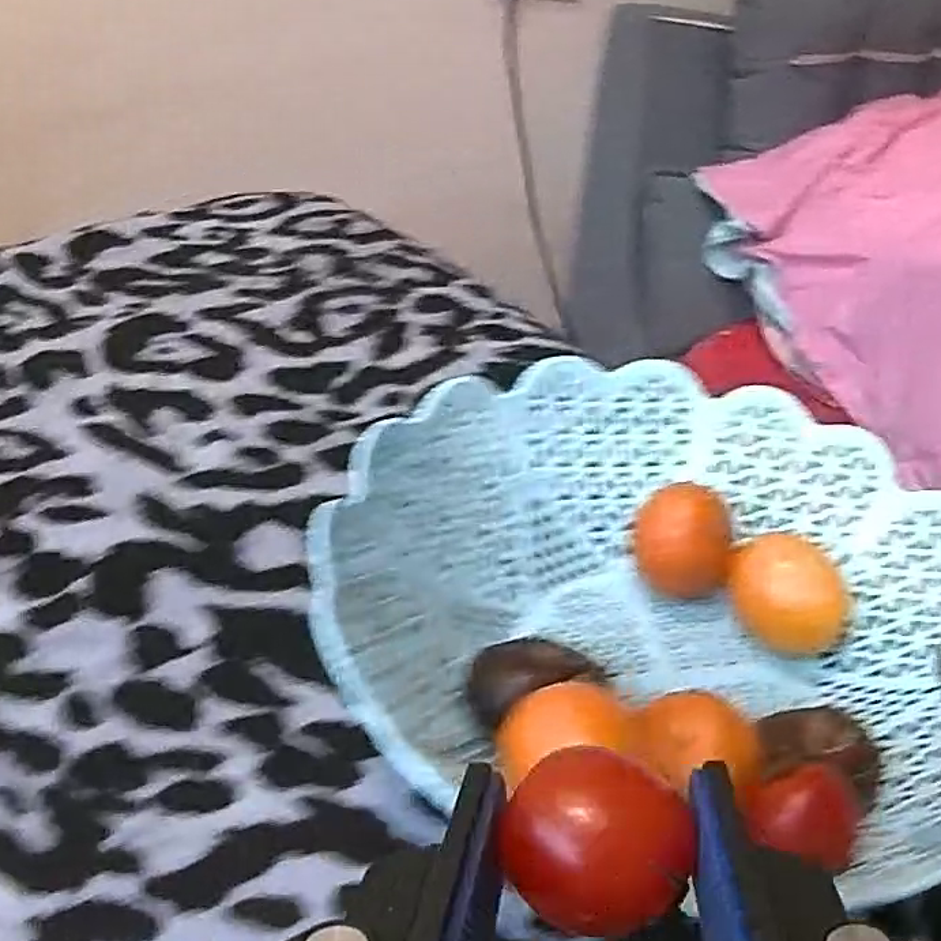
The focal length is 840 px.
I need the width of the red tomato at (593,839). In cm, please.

About 2.8cm

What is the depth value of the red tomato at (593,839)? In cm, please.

About 10.8cm

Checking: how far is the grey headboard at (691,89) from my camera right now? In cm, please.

About 126.6cm

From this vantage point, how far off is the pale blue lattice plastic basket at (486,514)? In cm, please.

About 28.4cm

